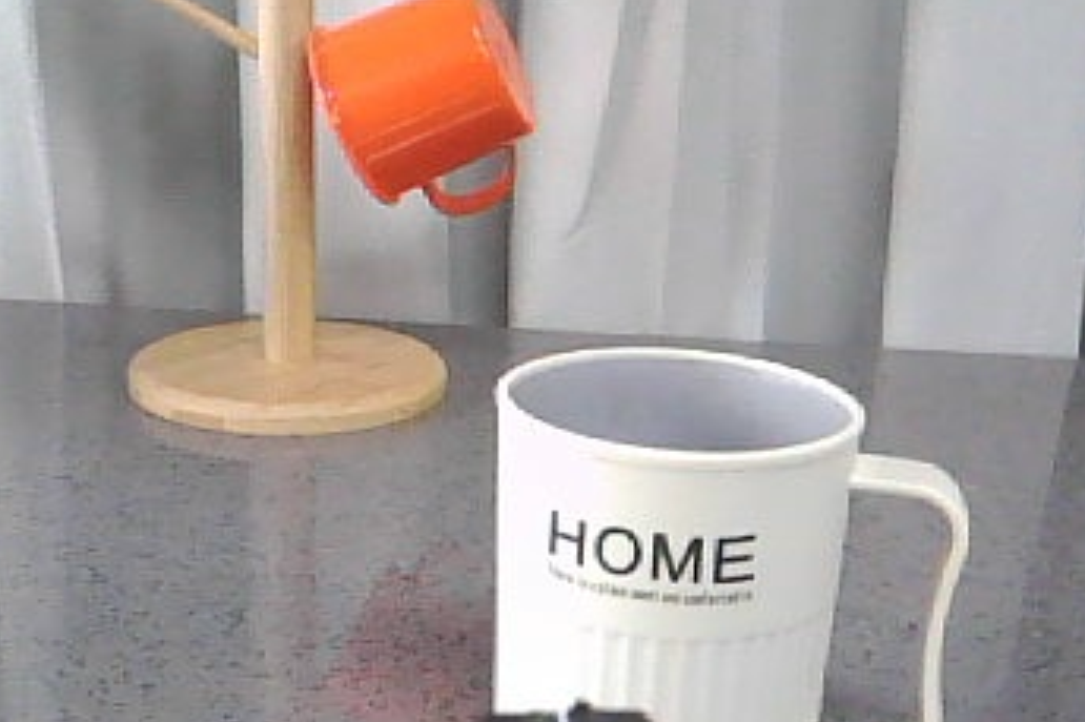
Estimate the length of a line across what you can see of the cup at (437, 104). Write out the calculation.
Real size ≈ 7.4 cm
Endpoints: (341, 140), (521, 74)
Apparent size = √((521 - 341)² + (140 - 74)²) = 192 px
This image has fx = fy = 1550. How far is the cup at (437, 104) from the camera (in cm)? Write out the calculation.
Depth = focal length × real size / apparent size = 1550 × 7.4 / 192 = 59.7 cm
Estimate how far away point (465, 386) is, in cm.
67.4
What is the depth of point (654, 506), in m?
0.317
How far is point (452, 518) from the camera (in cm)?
53.4
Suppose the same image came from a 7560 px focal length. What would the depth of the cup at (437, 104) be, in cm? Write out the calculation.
Depth = focal length × real size / apparent size = 7560 × 7.4 / 192 = 291.4 cm
